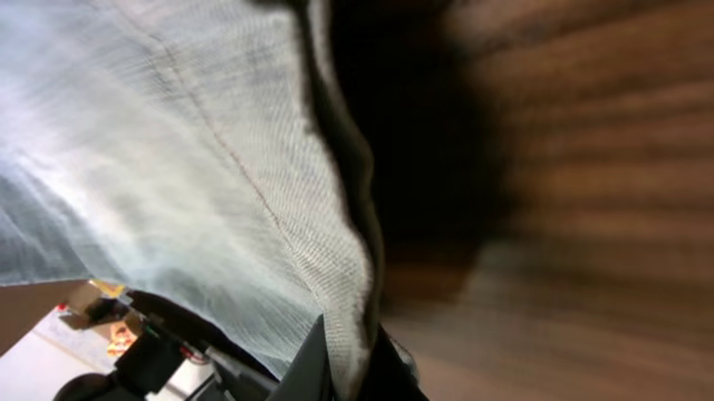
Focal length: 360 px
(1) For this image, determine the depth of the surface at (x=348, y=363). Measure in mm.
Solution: 68 millimetres
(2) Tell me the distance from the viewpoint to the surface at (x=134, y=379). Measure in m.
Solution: 0.381 metres
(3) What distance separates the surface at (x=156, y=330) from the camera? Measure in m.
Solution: 0.401 metres
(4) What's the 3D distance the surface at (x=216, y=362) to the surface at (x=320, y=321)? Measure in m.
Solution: 0.336 metres
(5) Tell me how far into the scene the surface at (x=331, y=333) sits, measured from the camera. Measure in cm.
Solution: 7.8 centimetres
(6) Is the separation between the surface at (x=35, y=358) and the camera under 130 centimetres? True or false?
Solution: False
